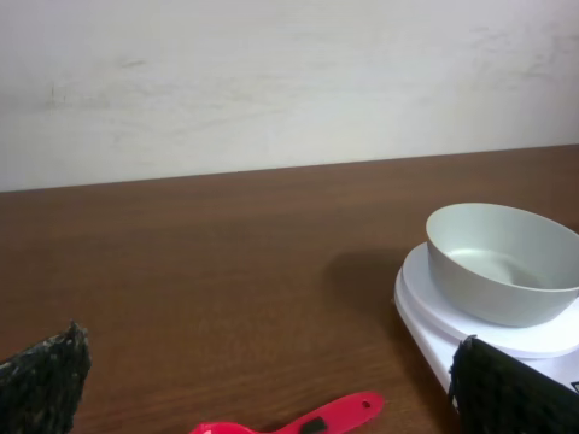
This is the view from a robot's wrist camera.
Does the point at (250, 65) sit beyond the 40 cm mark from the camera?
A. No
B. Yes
B
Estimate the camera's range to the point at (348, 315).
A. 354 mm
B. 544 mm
A
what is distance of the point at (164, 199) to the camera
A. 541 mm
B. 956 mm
A
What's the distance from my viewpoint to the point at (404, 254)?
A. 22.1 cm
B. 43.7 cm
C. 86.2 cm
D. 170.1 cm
B
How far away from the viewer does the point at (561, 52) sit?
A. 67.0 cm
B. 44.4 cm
A
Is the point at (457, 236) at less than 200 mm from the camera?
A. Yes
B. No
B
